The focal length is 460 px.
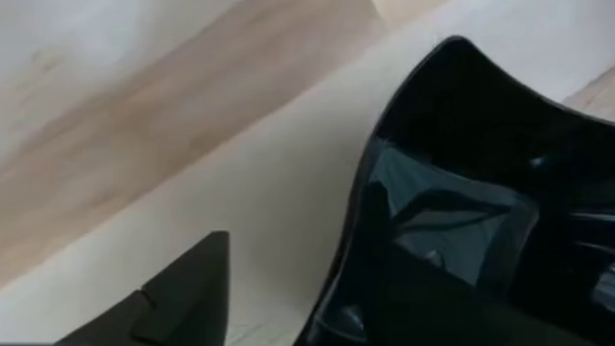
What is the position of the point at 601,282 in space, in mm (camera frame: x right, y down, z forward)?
(67, 25, 115)

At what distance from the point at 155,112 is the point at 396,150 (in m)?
0.059

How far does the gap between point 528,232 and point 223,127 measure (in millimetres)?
78

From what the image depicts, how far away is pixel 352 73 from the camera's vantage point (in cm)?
12.7

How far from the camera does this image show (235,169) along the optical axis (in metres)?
0.120

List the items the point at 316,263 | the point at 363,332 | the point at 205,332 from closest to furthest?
the point at 205,332 → the point at 363,332 → the point at 316,263

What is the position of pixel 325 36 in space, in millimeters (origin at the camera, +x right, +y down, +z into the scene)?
(4, -36, 124)

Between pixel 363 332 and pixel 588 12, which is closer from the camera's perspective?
pixel 363 332

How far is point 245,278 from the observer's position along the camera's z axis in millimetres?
122

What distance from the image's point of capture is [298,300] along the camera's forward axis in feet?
0.416

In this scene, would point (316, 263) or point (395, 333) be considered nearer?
point (395, 333)

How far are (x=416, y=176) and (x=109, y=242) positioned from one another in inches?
3.00

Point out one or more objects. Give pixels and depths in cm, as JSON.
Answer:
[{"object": "wavy-edged square plate", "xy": [507, 228], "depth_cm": 11.4}]

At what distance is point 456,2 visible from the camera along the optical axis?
13.4 centimetres

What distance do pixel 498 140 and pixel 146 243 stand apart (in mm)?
88

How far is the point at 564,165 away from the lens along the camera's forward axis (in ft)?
0.369

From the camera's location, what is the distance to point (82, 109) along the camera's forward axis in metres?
0.108

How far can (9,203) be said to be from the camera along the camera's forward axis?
0.105 metres
